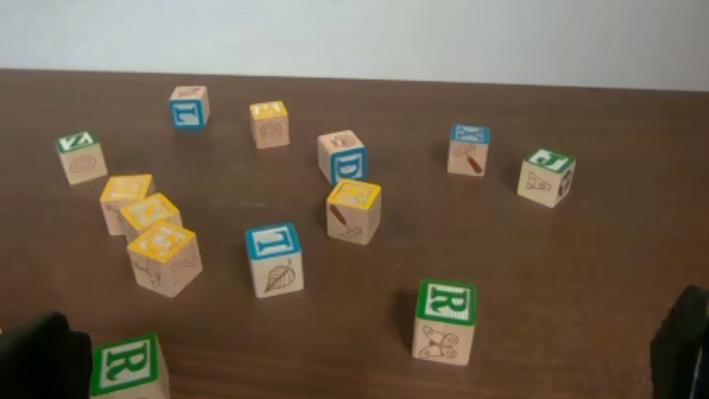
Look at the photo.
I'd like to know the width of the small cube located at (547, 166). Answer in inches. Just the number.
1.4

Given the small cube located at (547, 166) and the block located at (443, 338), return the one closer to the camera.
block

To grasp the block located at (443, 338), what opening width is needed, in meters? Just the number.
0.031

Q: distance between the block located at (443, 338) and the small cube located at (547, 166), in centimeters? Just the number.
18.4

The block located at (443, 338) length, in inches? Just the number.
1.7

